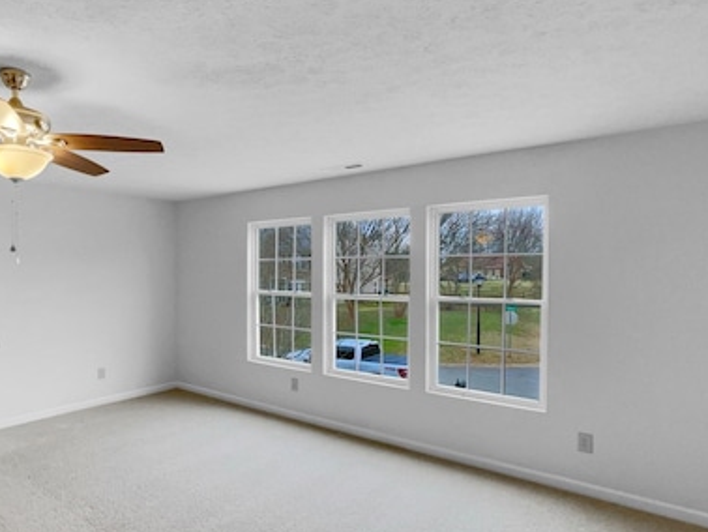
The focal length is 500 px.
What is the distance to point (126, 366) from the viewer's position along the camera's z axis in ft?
18.0

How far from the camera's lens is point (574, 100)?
2.91 meters

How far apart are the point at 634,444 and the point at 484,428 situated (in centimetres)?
94

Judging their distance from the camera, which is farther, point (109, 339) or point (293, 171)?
point (109, 339)

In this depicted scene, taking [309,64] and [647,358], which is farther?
[647,358]

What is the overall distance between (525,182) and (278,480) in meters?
2.81

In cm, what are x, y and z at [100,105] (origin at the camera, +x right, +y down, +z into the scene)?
(-137, -86, 252)

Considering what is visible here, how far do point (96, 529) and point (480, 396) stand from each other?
9.58 ft

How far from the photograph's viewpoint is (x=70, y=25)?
169 cm

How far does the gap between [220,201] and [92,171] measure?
10.7 ft

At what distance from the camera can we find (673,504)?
343 centimetres

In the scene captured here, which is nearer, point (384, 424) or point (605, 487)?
point (605, 487)

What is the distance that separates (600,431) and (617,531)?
0.65 meters

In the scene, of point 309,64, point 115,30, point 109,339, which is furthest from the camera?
point 109,339

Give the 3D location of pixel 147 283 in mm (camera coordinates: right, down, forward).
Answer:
(-2529, 216, 5733)

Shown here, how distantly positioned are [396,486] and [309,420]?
1549mm

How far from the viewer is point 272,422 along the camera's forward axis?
489 centimetres

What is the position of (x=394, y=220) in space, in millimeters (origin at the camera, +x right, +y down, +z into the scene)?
(309, -404, 4697)

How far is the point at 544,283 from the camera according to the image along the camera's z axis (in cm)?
392

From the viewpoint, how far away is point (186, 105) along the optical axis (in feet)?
8.58

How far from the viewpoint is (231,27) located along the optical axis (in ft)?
6.00

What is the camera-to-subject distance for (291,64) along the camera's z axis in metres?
2.21

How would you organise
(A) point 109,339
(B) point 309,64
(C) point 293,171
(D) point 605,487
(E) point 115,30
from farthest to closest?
(A) point 109,339
(C) point 293,171
(D) point 605,487
(B) point 309,64
(E) point 115,30
